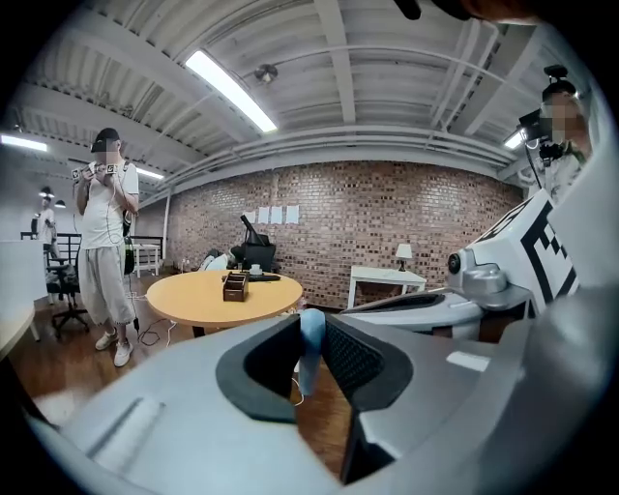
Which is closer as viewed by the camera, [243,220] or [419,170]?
[243,220]

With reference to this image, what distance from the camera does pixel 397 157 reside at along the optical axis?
6.101ft

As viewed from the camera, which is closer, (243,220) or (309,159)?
(243,220)

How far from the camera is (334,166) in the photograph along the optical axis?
215.7 cm

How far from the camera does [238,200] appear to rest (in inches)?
105.64

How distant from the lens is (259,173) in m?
2.554

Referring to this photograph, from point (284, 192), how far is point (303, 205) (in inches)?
16.44

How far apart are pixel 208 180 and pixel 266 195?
6.234 ft

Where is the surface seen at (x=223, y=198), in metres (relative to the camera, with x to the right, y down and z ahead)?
(-1.839, -0.994, 2.810)

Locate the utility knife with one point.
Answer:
(310, 341)

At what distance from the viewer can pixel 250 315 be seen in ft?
1.751

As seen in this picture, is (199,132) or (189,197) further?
(189,197)

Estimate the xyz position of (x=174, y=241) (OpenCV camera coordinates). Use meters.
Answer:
(-4.041, -0.104, 3.462)

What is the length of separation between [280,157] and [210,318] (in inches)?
107.89

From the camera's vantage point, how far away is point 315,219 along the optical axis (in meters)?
2.233

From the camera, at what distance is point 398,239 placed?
1890 millimetres

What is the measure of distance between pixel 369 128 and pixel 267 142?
4.964 ft

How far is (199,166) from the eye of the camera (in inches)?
100.43
